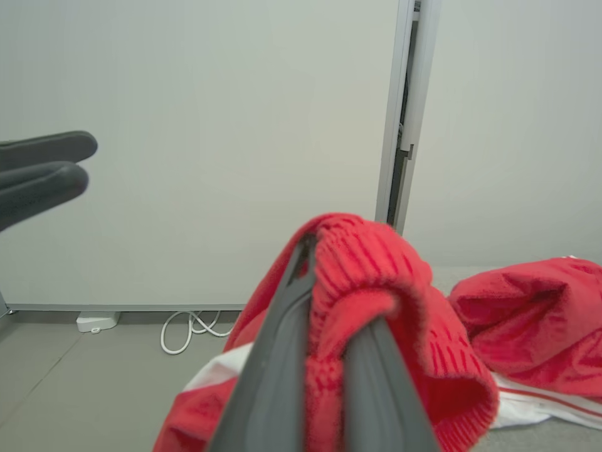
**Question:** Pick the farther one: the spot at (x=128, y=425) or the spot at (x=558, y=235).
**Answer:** The spot at (x=558, y=235)

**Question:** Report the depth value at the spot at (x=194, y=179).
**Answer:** 68.9 cm

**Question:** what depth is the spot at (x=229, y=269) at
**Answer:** 78.2 cm

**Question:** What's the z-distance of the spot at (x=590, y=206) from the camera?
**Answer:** 69.8 cm

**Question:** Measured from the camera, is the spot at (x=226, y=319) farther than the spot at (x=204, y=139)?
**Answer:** Yes

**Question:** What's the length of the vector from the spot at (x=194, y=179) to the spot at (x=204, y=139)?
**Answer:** 9.2 cm

